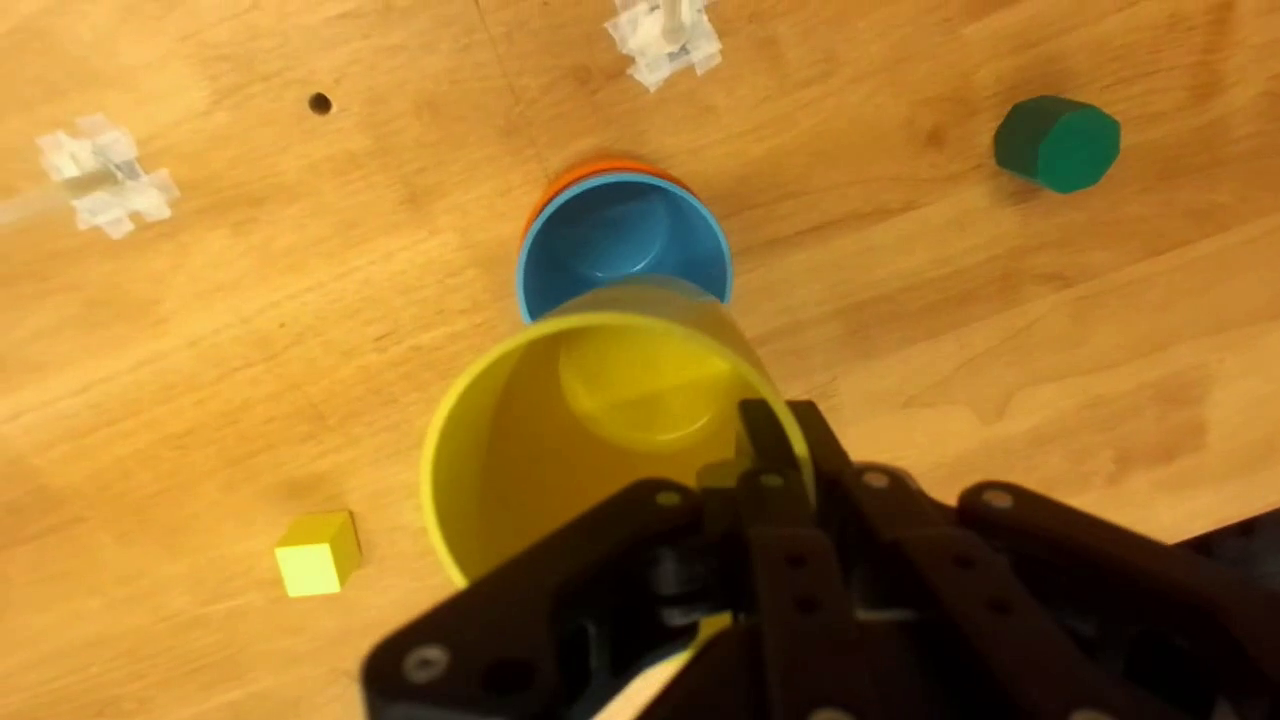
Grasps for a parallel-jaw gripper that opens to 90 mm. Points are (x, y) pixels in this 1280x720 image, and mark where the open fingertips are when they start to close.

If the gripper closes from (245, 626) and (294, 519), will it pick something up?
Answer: No

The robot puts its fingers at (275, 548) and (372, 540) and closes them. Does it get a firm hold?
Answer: Yes

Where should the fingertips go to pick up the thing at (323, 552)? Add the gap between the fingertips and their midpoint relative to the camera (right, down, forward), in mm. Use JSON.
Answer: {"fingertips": [[248, 542], [396, 541]], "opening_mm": 81, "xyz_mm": [-182, 102, 420]}

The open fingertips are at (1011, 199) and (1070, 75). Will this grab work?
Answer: Yes

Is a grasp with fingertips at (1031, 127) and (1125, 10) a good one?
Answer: No

